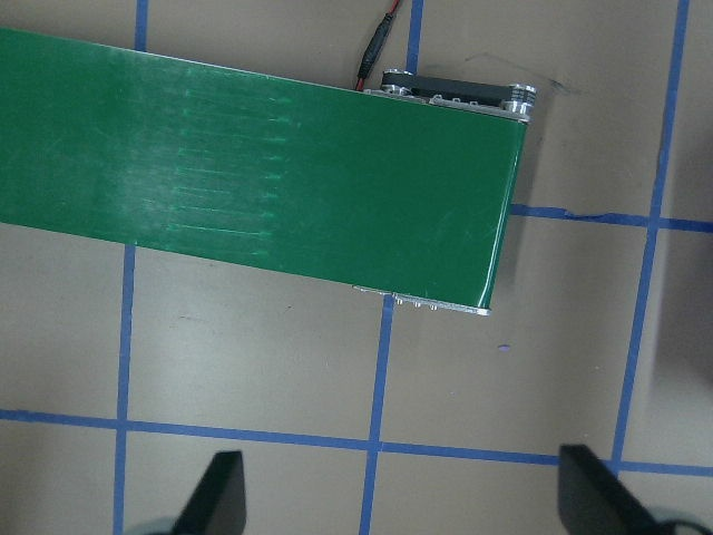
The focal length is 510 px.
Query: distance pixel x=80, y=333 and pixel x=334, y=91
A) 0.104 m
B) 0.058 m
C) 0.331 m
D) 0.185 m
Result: C
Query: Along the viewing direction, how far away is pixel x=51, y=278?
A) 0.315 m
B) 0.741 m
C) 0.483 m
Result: C
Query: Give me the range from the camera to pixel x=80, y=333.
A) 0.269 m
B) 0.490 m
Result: B
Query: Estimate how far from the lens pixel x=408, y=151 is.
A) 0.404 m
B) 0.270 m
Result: A
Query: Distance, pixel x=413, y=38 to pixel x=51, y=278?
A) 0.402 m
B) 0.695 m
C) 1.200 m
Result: A
